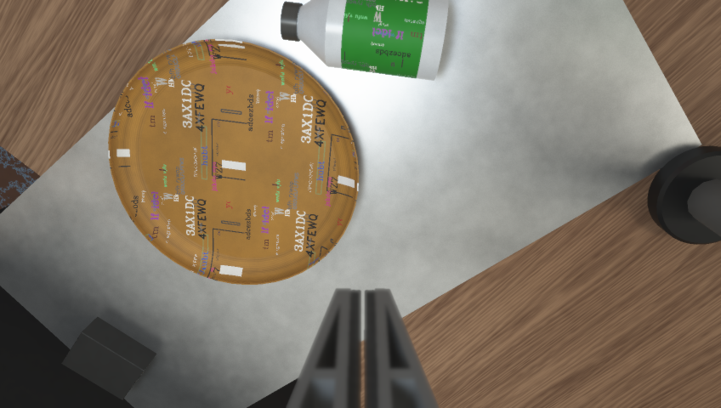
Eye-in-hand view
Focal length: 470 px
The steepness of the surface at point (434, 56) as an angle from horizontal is 21 deg.
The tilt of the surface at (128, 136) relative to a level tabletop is 25 deg.
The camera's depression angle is 68 deg.
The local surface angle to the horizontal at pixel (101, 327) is 90 deg.
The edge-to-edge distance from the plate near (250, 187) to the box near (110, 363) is 14.1 cm.
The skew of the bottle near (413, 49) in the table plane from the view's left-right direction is 7 deg.
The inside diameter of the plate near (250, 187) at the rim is 24.1 cm.
